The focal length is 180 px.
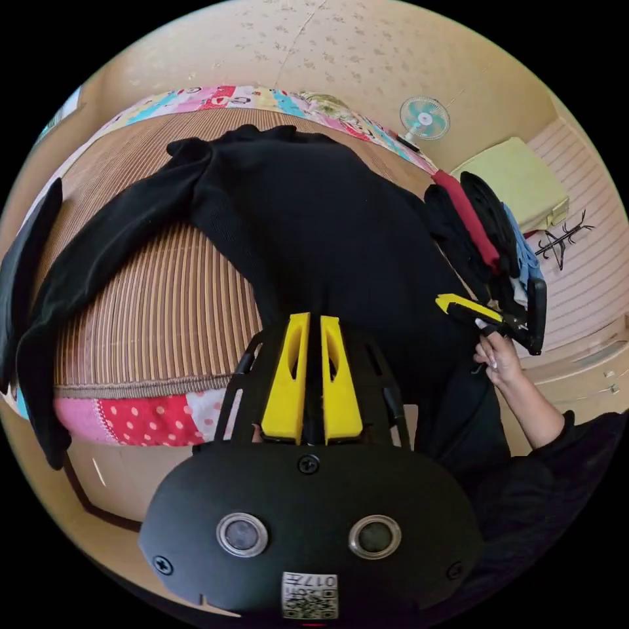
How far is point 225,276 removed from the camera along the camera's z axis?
0.16 metres

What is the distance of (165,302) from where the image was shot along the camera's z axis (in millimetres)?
129

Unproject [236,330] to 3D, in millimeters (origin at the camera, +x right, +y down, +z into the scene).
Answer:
(-68, 8, 147)

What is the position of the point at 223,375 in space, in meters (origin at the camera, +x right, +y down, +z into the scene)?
(-0.073, 0.042, 0.128)

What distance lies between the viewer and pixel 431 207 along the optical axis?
435 millimetres

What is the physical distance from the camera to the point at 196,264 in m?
0.15

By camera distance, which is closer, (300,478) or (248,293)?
(300,478)

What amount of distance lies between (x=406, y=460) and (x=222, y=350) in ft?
0.46

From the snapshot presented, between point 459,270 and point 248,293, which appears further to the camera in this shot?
point 459,270

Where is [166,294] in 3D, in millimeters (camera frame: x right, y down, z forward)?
(-135, -24, 131)

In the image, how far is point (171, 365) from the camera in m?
0.12

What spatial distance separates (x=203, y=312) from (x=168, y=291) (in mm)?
41

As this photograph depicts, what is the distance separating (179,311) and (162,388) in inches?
2.58

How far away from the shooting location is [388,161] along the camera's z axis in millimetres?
491

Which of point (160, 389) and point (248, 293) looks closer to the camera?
point (160, 389)

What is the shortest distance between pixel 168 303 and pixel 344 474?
174mm

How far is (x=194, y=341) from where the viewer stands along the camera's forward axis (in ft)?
0.42

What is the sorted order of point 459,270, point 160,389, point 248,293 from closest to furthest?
point 160,389, point 248,293, point 459,270

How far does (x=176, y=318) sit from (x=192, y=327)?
0.02 metres

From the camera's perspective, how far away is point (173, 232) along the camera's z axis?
151mm

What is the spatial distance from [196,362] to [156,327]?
4.8 cm

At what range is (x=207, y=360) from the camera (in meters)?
0.13

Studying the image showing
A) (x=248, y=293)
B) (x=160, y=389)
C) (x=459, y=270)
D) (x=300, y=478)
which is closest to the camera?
(x=300, y=478)
